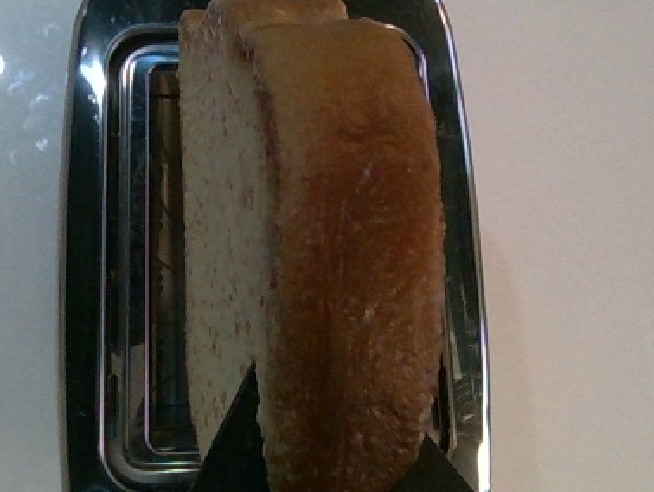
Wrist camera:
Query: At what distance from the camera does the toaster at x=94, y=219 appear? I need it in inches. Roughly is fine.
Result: 10 inches.
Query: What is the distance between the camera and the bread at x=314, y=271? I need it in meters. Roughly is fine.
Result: 0.06 meters.
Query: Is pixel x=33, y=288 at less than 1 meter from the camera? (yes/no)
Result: Yes.
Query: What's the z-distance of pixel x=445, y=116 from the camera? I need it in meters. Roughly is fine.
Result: 0.27 meters.
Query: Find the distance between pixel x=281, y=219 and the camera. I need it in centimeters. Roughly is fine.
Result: 6 centimeters.
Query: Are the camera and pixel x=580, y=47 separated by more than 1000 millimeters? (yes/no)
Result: No.
